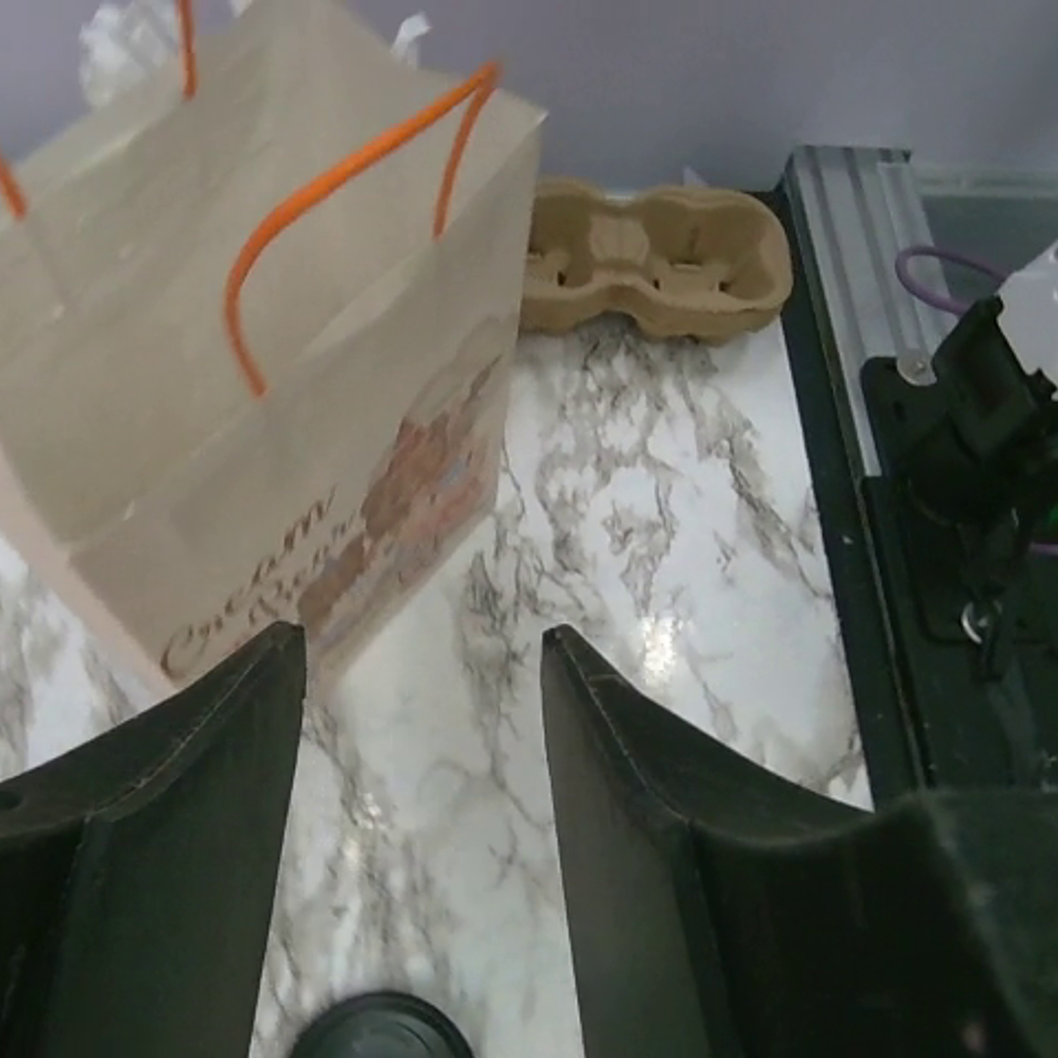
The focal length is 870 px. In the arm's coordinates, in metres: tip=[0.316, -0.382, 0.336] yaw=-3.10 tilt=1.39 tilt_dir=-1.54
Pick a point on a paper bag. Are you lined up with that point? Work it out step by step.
Paper bag: at (199, 351)
Spot straight below the gripper: (433, 892)
Offset right in the image: about -0.107 m
Offset up in the image: about 0.212 m
Image right, in the arm's axes = (cos(yaw), sin(yaw)) = (cos(-3.10), sin(-3.10)) = (-0.999, -0.042)
Image up, in the arm's axes = (-sin(yaw), cos(yaw)) = (0.042, -0.999)
Move = offset right * image right + offset up * image up = -0.107 * (-0.999, -0.042) + 0.212 * (0.042, -0.999) = (0.116, -0.207) m
New position = tip + move = (0.316, -0.382) + (0.116, -0.207) = (0.432, -0.589) m
Length of the move = sqrt(0.116^2 + (-0.207)^2) = 0.237 m
Lined up (within 0.02 m)? 0.237 >= 0.02, so no
